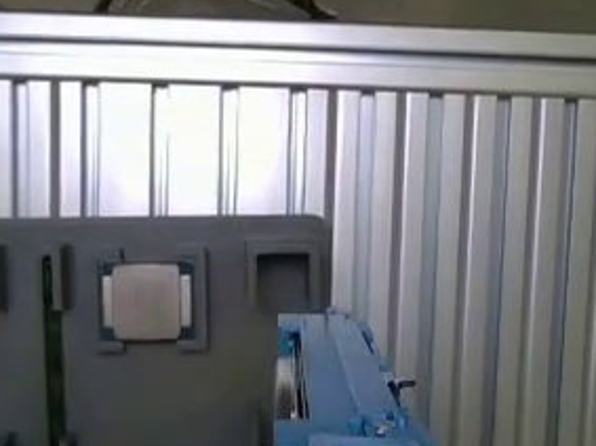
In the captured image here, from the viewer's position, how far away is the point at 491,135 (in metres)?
0.483

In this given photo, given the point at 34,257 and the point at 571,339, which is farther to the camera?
the point at 571,339

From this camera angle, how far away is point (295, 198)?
1.562 feet

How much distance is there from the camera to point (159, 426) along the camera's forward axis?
18.54 inches

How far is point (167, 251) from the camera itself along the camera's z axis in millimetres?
462

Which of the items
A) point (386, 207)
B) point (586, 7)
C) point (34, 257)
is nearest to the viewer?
point (34, 257)

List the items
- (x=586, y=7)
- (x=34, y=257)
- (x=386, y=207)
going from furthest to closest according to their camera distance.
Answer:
1. (x=586, y=7)
2. (x=386, y=207)
3. (x=34, y=257)

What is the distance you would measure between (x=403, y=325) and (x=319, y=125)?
0.408 feet

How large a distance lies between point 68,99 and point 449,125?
0.704ft

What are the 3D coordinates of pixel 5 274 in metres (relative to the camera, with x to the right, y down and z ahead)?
(-0.162, 0.029, 0.455)

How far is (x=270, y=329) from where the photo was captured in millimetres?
472

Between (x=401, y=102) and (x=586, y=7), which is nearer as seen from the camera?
(x=401, y=102)

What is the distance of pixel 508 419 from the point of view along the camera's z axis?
48.7 cm

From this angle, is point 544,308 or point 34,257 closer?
point 34,257

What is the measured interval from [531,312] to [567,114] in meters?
0.116

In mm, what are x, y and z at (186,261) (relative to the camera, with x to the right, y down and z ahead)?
(-62, 22, 458)

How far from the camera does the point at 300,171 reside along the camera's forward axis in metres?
0.476

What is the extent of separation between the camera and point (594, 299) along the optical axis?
49.2cm

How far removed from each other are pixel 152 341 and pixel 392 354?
139mm

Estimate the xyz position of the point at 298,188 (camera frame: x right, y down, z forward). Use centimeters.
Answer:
(0.0, -1.9, 47.6)

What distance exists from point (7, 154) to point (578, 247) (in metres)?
0.330

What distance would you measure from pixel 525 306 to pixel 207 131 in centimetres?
21.0

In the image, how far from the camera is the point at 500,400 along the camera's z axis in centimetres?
48.6
